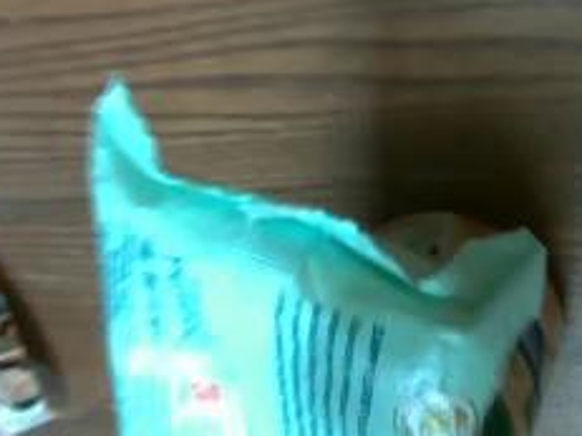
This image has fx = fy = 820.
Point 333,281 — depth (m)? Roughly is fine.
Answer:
0.12 metres.
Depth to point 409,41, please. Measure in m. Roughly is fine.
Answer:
0.21 metres.
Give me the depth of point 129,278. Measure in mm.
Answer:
133 millimetres.
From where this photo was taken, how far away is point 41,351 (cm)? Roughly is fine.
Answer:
33 centimetres.
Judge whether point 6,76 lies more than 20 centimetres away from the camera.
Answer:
Yes.
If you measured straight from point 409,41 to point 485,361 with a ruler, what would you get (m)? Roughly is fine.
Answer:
0.12 metres.
